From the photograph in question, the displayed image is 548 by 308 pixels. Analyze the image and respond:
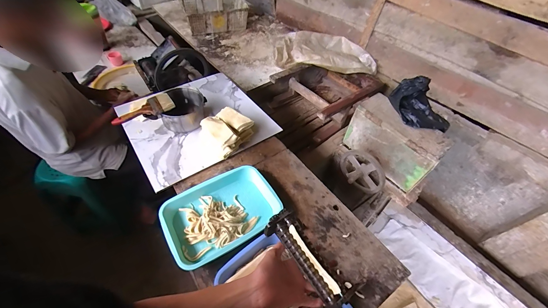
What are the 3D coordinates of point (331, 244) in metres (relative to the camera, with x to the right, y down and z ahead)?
(0.159, 0.253, 0.697)

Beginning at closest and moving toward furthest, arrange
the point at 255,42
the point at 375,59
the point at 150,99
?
the point at 150,99
the point at 375,59
the point at 255,42

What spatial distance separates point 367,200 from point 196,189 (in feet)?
2.523

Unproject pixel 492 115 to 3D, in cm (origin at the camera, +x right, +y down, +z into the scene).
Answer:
(118.8, -21.0, 136.7)

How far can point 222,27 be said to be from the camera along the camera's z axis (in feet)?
6.180

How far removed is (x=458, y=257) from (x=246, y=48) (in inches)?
72.87

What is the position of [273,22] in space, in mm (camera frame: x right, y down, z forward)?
(-5, -1070, 2046)

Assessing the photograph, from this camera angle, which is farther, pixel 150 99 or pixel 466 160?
pixel 466 160

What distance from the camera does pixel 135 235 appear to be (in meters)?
1.535

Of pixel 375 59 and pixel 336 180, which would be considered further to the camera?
pixel 375 59

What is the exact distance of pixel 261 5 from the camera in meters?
2.171

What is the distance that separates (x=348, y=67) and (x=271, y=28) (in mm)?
851

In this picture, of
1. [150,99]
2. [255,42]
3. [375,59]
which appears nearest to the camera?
[150,99]

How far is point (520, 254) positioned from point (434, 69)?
1.132 metres

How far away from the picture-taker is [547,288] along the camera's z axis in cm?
144.5

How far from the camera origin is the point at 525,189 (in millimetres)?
1345

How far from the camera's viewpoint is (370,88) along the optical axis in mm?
1433

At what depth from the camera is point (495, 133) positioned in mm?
1380

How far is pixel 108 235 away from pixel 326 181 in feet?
4.367

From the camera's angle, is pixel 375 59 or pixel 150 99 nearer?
pixel 150 99

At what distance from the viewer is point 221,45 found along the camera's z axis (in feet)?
5.792

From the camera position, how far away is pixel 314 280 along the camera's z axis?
0.414 metres

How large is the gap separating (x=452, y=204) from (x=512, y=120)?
0.666 m
